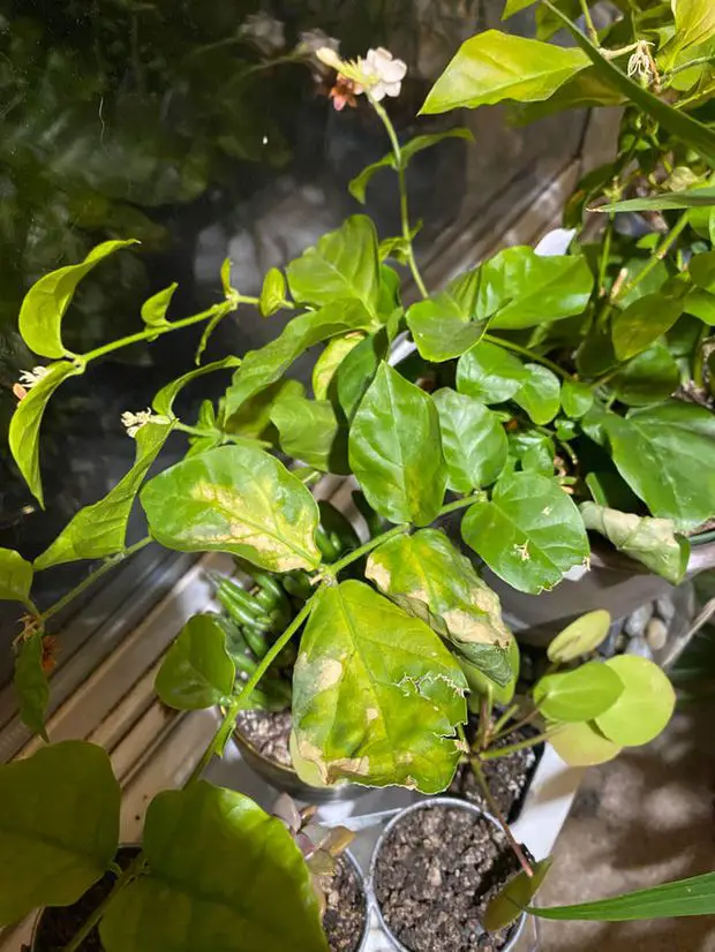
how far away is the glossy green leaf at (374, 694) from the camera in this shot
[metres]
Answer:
0.518 m.
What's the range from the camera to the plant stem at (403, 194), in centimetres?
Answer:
68.0 cm.
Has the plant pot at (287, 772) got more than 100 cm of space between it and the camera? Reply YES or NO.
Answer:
NO.
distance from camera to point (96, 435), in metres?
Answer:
0.751 m.
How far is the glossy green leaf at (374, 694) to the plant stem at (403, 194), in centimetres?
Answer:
29.0 cm.
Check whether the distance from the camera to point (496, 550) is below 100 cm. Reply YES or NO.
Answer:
YES.
